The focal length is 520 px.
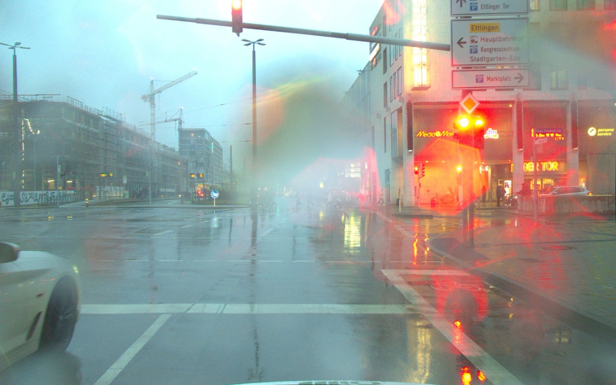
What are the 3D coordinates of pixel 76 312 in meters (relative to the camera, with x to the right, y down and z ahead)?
(-2.25, 1.12, 4.92)

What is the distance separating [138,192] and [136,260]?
72489 millimetres

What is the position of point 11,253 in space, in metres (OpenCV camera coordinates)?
(-2.23, 0.45, 3.84)

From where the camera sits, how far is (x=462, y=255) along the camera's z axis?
12026mm

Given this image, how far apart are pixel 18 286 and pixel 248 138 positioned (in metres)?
39.0

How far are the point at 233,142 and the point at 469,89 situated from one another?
1212 inches

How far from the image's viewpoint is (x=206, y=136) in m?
42.0

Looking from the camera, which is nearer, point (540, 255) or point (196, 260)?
point (540, 255)

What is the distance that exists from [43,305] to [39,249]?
51 cm

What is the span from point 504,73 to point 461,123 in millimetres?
36058

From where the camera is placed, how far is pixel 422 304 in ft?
23.2

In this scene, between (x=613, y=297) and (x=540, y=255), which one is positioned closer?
(x=613, y=297)

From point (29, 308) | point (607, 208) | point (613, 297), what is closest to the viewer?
point (29, 308)

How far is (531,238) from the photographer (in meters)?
15.3

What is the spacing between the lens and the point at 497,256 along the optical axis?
38.2 ft

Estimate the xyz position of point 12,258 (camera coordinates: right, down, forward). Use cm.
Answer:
(-224, 49, 386)

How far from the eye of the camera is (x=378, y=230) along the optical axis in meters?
59.5

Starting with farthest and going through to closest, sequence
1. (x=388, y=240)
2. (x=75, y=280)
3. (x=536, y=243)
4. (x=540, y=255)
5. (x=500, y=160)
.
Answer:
1. (x=388, y=240)
2. (x=500, y=160)
3. (x=536, y=243)
4. (x=540, y=255)
5. (x=75, y=280)

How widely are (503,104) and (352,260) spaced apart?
23.2m

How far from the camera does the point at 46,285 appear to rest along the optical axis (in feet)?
14.3

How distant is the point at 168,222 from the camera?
4125cm

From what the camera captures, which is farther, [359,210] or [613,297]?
[359,210]

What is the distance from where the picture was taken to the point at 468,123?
48216 mm
